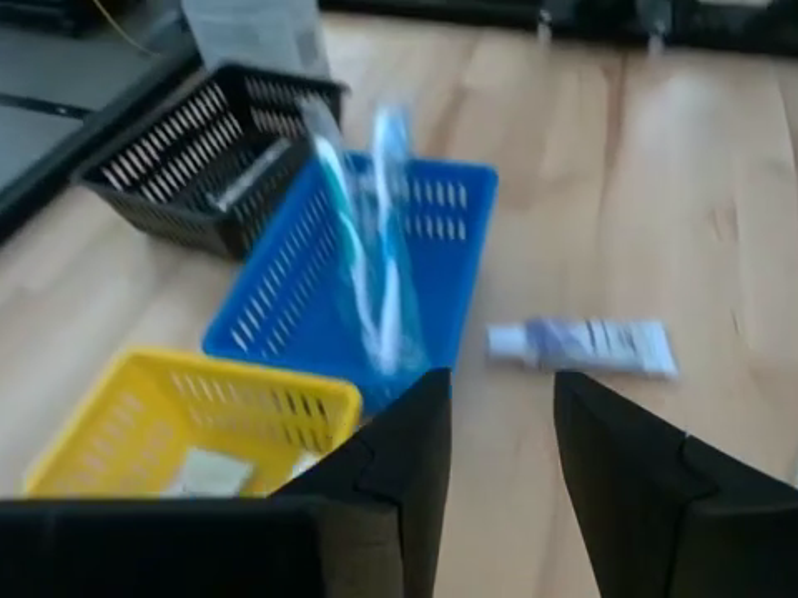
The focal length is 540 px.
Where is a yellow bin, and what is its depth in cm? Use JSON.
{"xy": [173, 404], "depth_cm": 24.8}
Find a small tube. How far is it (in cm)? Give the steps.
Pixel: (605, 346)
Endpoints: (489, 344), (668, 349)
Size in pixels = √((668 - 489)² + (349 - 344)²) = 179 px
Actual size ≈ 9.9 cm
Distance = focal length · actual size / size in pixels = 540 · 9.9 / 179 = 29.9 cm
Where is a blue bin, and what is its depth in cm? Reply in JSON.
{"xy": [280, 329], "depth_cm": 29.1}
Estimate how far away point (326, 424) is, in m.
0.238
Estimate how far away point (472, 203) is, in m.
0.324
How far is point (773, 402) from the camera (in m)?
0.279
